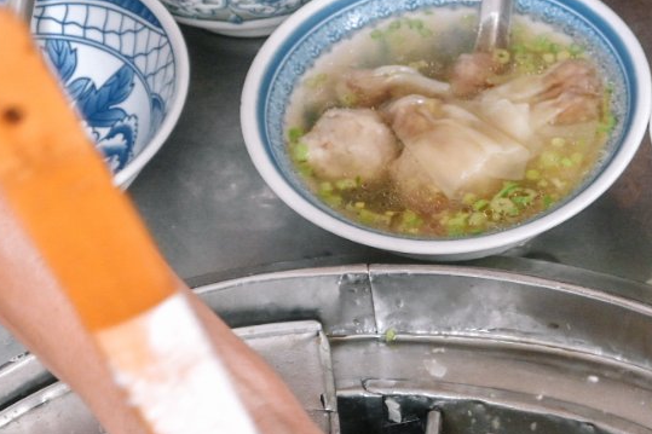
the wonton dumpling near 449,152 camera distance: 30.6 inches
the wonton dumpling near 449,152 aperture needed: 1.6 inches
